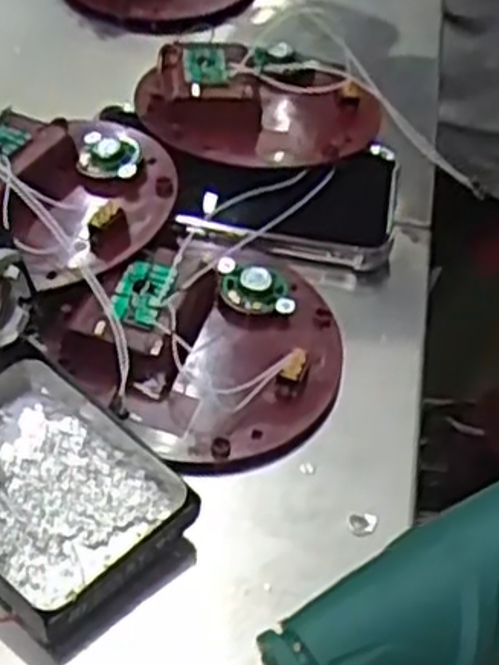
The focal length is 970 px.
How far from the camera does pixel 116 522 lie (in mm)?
343

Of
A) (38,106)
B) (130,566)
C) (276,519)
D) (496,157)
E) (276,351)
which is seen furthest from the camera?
(496,157)

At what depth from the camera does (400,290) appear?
0.463m

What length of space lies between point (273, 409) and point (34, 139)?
0.555 feet

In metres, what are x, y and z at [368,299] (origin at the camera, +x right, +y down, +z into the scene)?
(0.054, -0.013, 0.456)

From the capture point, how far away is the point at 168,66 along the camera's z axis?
50.5 centimetres

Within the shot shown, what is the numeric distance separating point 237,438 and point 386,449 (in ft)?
0.196

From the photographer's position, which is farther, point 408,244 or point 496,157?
point 496,157

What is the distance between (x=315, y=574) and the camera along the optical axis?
352 millimetres

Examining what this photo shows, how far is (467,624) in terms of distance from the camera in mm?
223

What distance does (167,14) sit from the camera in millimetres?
576

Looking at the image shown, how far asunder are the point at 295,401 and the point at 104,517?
0.098m

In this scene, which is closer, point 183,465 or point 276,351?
point 183,465

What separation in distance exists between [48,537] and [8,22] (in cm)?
34.9

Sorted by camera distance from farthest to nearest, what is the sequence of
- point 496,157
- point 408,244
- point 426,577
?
point 496,157, point 408,244, point 426,577

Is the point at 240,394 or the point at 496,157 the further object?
the point at 496,157

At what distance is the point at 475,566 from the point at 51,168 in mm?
293

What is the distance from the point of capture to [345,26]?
0.958 meters

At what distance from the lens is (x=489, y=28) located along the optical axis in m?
0.803

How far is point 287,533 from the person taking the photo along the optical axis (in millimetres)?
365

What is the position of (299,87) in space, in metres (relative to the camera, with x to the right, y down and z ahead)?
(0.023, -0.115, 0.493)

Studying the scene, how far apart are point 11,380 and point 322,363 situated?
13.1 centimetres

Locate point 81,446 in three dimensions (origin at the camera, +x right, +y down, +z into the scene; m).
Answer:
(-0.064, 0.044, 0.365)
